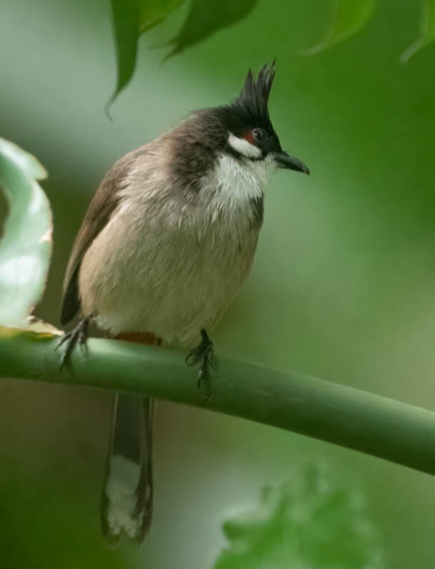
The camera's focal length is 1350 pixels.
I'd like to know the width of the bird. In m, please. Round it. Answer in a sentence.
It measures about 0.07 metres.

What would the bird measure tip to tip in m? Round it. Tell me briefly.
Approximately 0.20 metres.

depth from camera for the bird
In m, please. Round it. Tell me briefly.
Somewhere near 0.52 metres.

